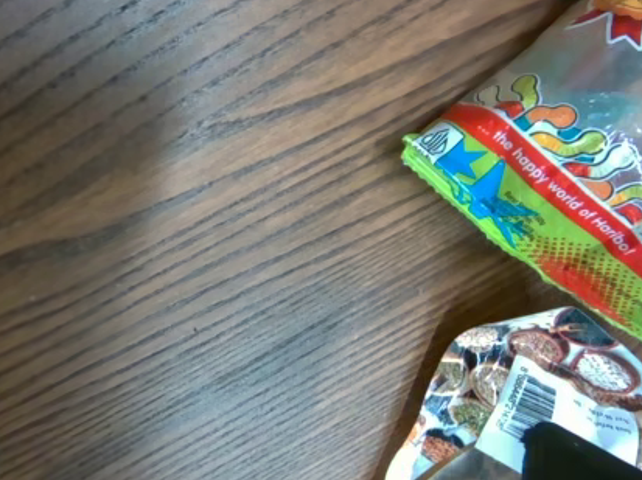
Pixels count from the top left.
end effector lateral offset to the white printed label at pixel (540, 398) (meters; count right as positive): 0.101
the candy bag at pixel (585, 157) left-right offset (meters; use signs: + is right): 0.091
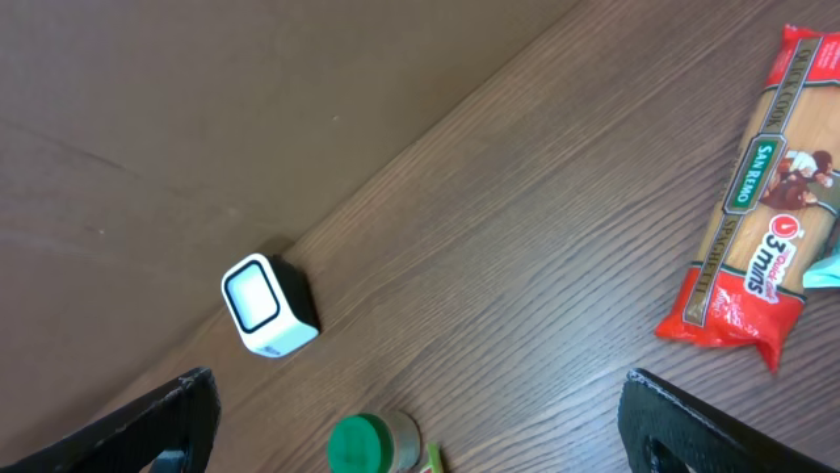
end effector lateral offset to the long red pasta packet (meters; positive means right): 0.254
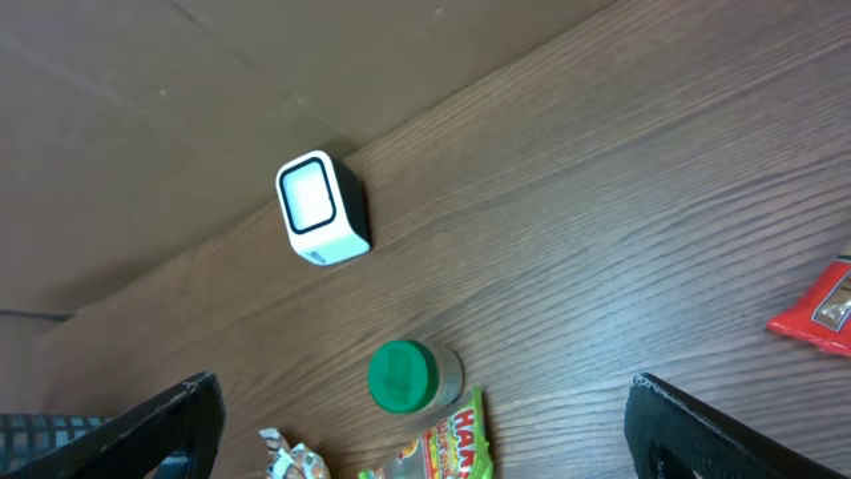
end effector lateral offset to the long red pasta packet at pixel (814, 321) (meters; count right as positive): 0.283
